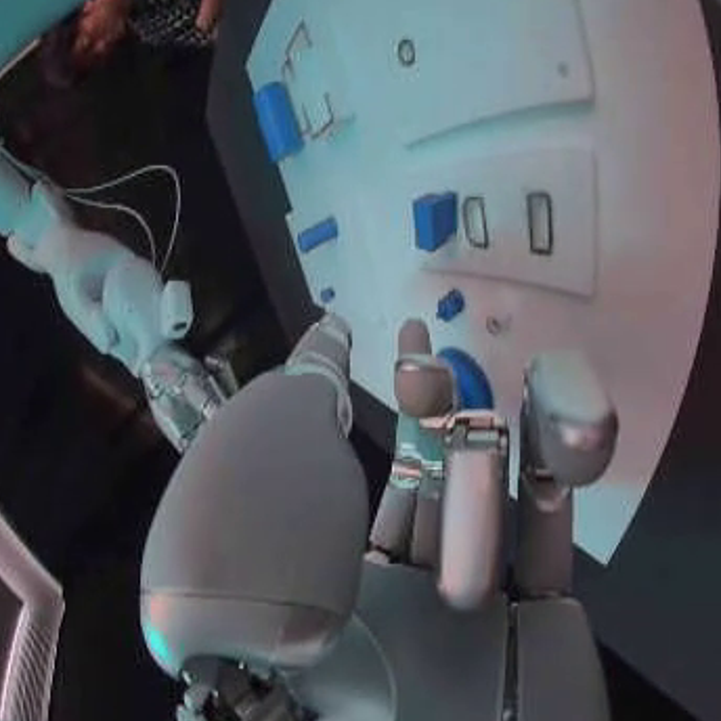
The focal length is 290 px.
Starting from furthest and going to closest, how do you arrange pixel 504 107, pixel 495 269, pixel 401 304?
pixel 401 304 → pixel 495 269 → pixel 504 107

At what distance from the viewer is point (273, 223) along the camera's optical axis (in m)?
0.42

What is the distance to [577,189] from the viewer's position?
93mm

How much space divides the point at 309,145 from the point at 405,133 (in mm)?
133

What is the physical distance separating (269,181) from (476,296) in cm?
32.3

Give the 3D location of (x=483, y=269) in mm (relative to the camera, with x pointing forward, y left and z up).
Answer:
(153, -70, 43)

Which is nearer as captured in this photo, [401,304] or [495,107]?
[495,107]

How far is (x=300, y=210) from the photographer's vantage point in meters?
0.31

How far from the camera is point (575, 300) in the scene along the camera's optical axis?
0.12m

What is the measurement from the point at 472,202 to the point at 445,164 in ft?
0.08

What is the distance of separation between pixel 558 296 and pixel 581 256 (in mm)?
25

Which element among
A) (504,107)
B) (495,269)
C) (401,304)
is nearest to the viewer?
(504,107)

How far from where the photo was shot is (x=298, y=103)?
20.9 centimetres

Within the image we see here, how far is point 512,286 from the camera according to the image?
147 mm

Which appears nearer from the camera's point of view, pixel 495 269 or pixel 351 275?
pixel 495 269

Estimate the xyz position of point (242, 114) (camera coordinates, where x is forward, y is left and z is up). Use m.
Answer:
(0.337, 0.166, 0.288)

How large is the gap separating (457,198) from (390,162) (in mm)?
56

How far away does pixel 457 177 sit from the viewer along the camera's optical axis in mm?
141

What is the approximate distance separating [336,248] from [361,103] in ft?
0.41

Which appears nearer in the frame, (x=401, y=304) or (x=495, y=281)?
(x=495, y=281)

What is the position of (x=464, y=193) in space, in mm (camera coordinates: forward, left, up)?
(142, -56, 74)

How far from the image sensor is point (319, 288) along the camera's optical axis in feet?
1.16

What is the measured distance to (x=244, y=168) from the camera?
42.3 cm
